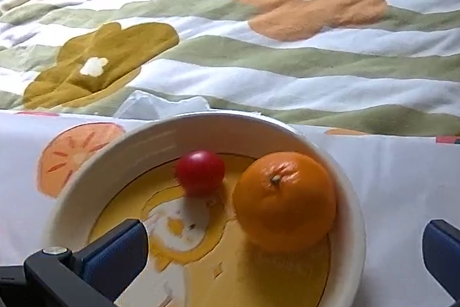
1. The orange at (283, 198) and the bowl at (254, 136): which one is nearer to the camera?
The closer one is the orange.
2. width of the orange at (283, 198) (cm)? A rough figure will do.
About 6 cm across.
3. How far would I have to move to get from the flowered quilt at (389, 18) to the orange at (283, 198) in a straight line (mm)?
~590 mm
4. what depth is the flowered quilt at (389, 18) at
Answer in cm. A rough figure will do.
The flowered quilt at (389, 18) sits about 75 cm away.
